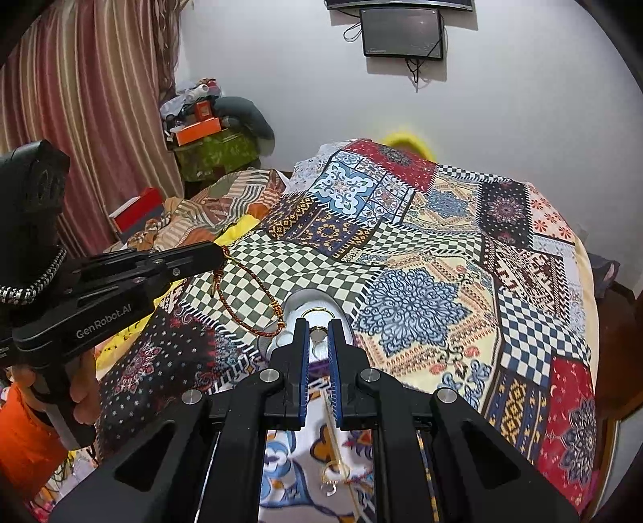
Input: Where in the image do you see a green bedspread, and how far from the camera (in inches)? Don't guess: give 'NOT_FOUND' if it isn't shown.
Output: NOT_FOUND
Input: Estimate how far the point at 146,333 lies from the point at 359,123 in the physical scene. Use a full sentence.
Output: A straight line from the point at 359,123 to the point at 146,333 would be 54.7 inches long.
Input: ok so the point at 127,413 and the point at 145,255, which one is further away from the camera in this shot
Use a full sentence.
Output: Looking at the point at 127,413 and the point at 145,255, the one further back is the point at 127,413.
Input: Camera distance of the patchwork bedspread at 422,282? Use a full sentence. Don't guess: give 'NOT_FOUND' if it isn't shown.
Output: From where the picture was taken, the patchwork bedspread at 422,282 is about 11.8 inches away.
